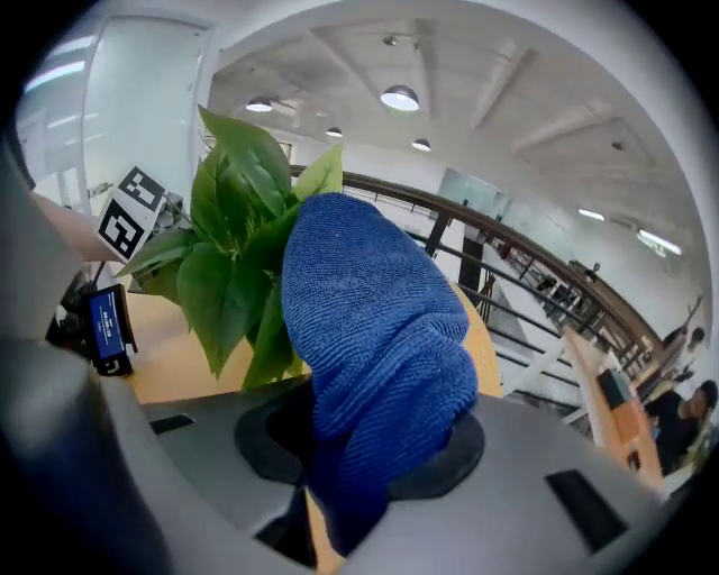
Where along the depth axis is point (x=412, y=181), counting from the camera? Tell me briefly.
Somewhere near 4.41m.
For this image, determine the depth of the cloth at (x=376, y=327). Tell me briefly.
Depth: 0.07m.
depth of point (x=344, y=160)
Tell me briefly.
Its depth is about 4.46m.
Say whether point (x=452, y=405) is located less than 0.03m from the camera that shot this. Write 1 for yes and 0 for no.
0
